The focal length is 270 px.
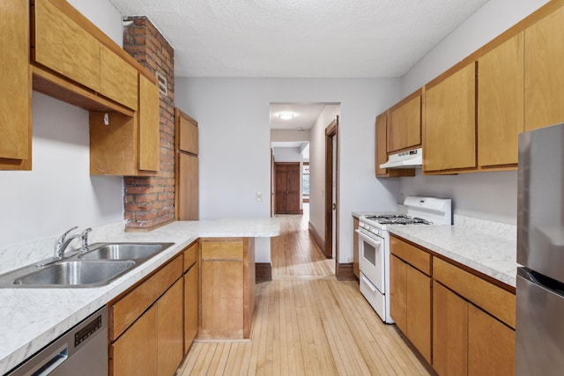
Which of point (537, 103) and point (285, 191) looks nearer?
point (537, 103)

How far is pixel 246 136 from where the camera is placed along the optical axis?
11.5ft

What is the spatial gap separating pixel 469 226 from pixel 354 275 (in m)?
1.62

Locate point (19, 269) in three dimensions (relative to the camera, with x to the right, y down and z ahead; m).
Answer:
(-1.29, 0.40, 1.32)

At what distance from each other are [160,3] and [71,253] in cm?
193

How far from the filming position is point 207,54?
291 cm

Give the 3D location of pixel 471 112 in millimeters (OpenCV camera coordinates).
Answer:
(1269, -507, 1793)

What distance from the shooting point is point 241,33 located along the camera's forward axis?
2533mm

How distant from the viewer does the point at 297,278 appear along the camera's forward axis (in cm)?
359

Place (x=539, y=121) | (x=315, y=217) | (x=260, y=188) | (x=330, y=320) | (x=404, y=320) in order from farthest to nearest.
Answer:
(x=315, y=217) → (x=260, y=188) → (x=330, y=320) → (x=404, y=320) → (x=539, y=121)

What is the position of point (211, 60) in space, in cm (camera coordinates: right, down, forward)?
(-81, -145, 305)

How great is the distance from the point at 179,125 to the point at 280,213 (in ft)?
27.5

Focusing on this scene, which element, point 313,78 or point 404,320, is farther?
point 313,78

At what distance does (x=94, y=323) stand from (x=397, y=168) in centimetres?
297

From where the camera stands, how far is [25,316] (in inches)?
34.3

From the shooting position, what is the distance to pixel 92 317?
3.25 ft

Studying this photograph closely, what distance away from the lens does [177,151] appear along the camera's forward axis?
9.31ft

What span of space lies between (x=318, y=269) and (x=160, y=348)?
2.75 meters

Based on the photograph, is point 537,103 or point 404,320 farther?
point 404,320

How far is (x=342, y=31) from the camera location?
2484mm

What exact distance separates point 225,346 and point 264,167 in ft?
6.77

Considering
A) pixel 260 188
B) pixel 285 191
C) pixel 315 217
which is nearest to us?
pixel 260 188

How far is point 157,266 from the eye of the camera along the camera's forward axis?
1.45 m
